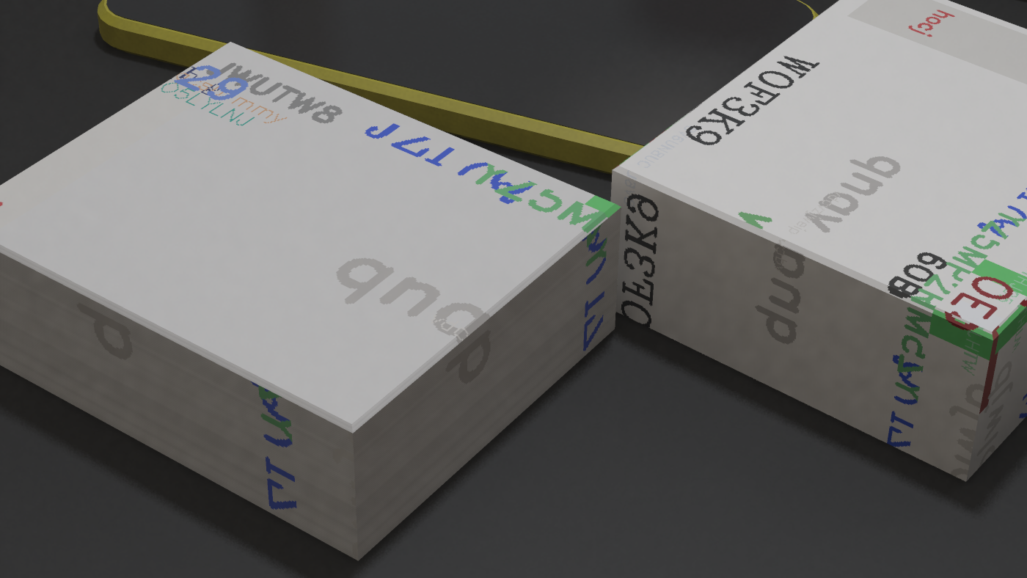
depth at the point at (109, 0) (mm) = 452
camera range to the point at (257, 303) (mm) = 341
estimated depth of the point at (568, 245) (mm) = 355
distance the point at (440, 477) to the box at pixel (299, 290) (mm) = 37
